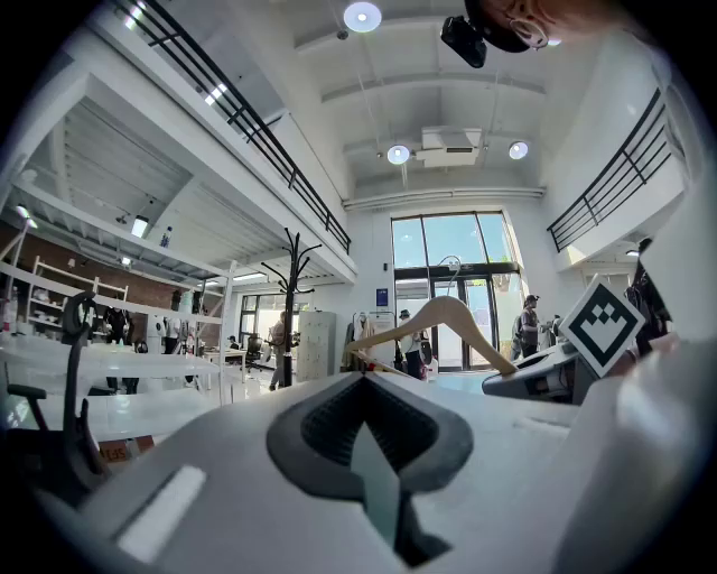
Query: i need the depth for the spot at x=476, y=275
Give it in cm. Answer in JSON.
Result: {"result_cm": 377.0}
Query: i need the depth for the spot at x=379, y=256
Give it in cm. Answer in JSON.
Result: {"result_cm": 436.9}
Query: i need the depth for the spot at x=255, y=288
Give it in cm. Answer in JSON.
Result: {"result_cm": 498.0}
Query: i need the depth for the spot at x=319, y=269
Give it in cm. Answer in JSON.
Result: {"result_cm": 413.0}
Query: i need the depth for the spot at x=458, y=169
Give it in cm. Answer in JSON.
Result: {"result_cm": 386.3}
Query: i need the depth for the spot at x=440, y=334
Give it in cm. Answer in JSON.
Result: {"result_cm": 371.4}
